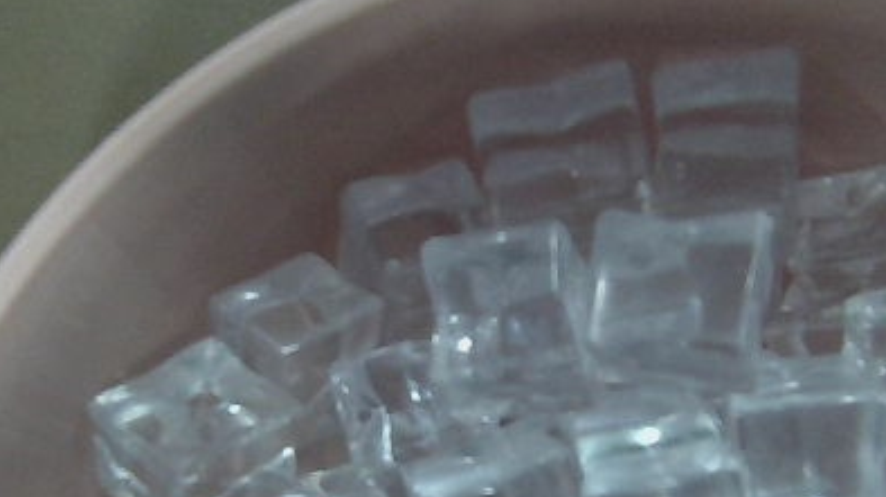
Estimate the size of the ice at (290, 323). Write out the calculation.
True span ≈ 2.0 cm
Edges: (250, 367), (337, 273)
Apparent span = √((337 - 250)² + (367 - 273)²) = 128 px
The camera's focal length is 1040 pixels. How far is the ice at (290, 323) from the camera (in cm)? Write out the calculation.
Distance = focal length × true span / apparent span = 1040 × 2.0 / 128 = 16.2 cm
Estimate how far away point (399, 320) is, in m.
0.159
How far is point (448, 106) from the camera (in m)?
0.150
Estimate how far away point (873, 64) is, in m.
0.141
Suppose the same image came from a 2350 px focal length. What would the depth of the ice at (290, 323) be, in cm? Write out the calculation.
Distance = focal length × true span / apparent span = 2350 × 2.0 / 128 = 36.7 cm
